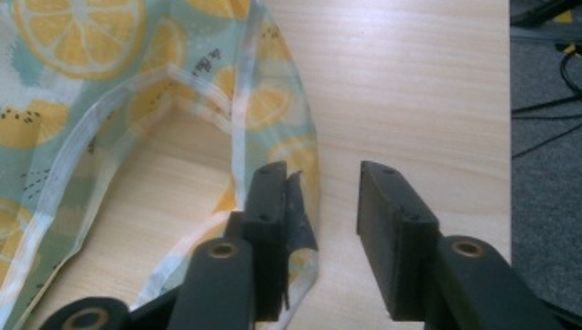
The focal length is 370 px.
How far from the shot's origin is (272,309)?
78 mm

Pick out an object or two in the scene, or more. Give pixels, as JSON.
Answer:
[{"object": "bag", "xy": [61, 66]}]

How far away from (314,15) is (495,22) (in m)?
0.12

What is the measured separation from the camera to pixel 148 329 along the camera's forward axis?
0.06 metres

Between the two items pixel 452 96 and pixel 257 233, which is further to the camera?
pixel 452 96

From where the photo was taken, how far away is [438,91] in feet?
0.69

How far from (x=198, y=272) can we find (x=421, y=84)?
19.1 centimetres

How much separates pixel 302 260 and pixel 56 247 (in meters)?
0.13

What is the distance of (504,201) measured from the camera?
17.1cm

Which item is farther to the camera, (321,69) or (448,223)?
(321,69)

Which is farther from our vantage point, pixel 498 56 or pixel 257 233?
pixel 498 56

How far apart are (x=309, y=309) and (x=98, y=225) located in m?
0.12

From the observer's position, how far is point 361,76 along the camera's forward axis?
0.23 metres

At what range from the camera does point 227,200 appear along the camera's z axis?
19.5 centimetres

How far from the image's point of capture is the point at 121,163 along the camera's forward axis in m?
0.22

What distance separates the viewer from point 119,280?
181 millimetres

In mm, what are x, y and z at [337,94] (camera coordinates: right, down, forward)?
(28, -43, 221)

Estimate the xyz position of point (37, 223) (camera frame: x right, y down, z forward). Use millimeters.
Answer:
(-134, 31, 192)
